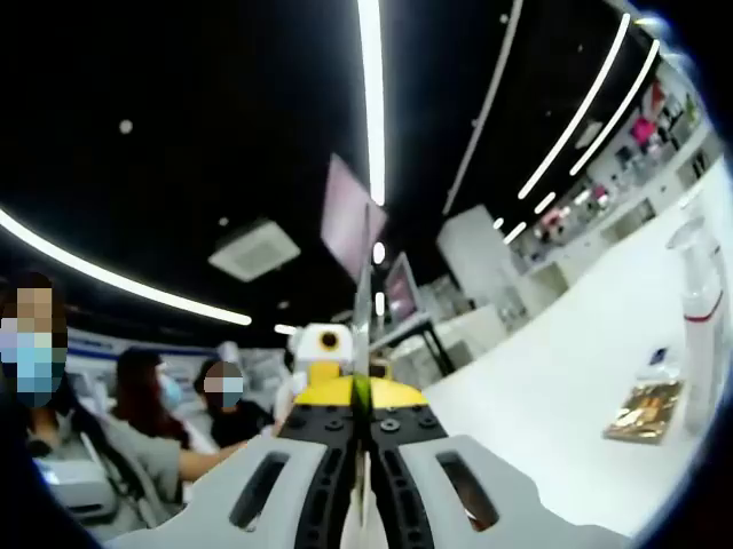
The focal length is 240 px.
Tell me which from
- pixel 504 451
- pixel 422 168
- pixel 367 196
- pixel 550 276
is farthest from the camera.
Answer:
pixel 422 168

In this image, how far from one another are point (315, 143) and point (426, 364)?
2247 millimetres

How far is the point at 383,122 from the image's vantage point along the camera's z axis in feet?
6.154

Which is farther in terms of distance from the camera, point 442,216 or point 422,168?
point 442,216

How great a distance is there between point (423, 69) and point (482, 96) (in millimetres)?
916

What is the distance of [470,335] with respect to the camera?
193.8 centimetres

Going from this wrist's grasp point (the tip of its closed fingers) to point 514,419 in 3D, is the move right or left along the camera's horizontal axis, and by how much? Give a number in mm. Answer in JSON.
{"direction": "right", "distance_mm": 168}

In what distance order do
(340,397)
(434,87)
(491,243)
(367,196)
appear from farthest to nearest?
(491,243), (434,87), (367,196), (340,397)

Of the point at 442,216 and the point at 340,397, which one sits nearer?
the point at 340,397

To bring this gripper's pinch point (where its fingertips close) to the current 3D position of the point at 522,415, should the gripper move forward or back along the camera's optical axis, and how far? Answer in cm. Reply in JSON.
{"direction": "forward", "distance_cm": 7.9}

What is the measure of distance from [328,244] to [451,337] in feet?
4.420

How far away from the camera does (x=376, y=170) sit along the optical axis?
97.99 inches

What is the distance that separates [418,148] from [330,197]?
7.658ft

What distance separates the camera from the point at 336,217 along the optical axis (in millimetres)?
1118

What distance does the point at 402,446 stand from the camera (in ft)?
0.184

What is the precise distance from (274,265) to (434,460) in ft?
11.407

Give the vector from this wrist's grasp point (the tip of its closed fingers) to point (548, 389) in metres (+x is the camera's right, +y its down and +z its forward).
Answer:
(0.225, 0.094, 0.093)

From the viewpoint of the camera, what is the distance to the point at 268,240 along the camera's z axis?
8.925 ft

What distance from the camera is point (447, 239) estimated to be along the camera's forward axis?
4536 millimetres

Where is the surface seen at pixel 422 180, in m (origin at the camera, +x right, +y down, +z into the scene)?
(0.872, -1.433, 3.451)

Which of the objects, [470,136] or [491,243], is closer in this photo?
[470,136]

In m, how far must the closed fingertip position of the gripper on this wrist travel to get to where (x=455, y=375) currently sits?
0.532

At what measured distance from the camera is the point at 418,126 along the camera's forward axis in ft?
8.039

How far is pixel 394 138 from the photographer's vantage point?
252.5 centimetres

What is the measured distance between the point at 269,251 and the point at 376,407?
10.152ft

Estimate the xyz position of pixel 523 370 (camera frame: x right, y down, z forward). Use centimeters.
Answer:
(27.6, 16.7, 33.2)

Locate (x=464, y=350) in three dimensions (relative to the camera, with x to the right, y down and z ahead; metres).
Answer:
(0.845, 0.652, 1.873)
